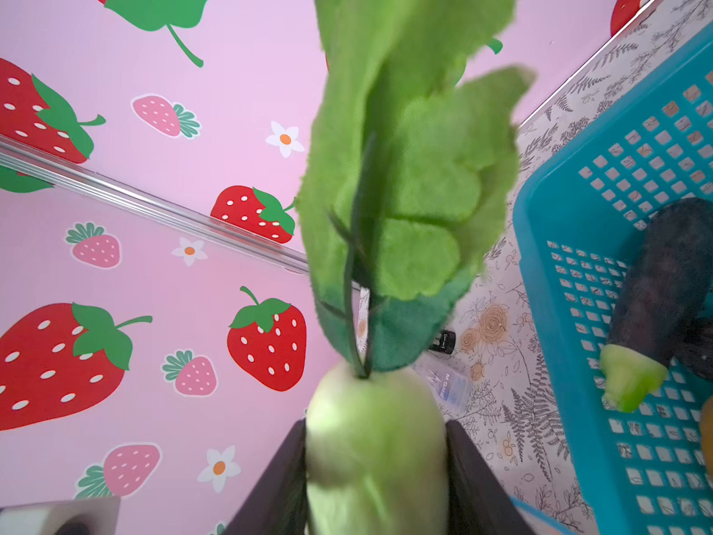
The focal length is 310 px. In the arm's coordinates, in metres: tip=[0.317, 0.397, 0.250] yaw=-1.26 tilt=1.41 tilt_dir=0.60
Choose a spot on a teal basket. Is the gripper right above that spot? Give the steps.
Teal basket: at (531, 264)
Where the gripper would land: (626, 486)
Gap right in the picture: about 0.009 m (as if seen from straight overhead; perspective puts the point's pixel left of the landing spot)
Gap up in the picture: about 0.123 m
Picture right, in the arm's axes = (cos(yaw), sin(yaw)) = (cos(-1.26), sin(-1.26)) = (0.306, -0.952)
Picture up, in the arm's axes = (-sin(yaw), cos(yaw)) = (0.952, 0.306)
Move = gap right * picture right + gap up * picture up = 0.009 * (0.306, -0.952) + 0.123 * (0.952, 0.306) = (0.120, 0.029) m
Goal = tip + move = (0.317, 0.397) + (0.120, 0.029) = (0.437, 0.426) m
Distance to move = sqrt(0.120^2 + 0.029^2) = 0.123 m
Lined up (within 0.02 m)? 0.123 >= 0.02, so no
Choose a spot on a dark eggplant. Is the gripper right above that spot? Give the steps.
Dark eggplant: at (670, 278)
Where the gripper would land: (626, 486)
Gap right in the picture: about 0.060 m
Gap up in the picture: about 0.091 m
Picture right, in the arm's axes = (cos(yaw), sin(yaw)) = (cos(-1.26), sin(-1.26)) = (0.306, -0.952)
Picture up, in the arm's axes = (-sin(yaw), cos(yaw)) = (0.952, 0.306)
Move = gap right * picture right + gap up * picture up = 0.060 * (0.306, -0.952) + 0.091 * (0.952, 0.306) = (0.105, -0.029) m
Goal = tip + move = (0.317, 0.397) + (0.105, -0.029) = (0.422, 0.368) m
Distance to move = sqrt(0.105^2 + (-0.029)^2) = 0.109 m
Lined up (within 0.02 m)? 0.109 >= 0.02, so no
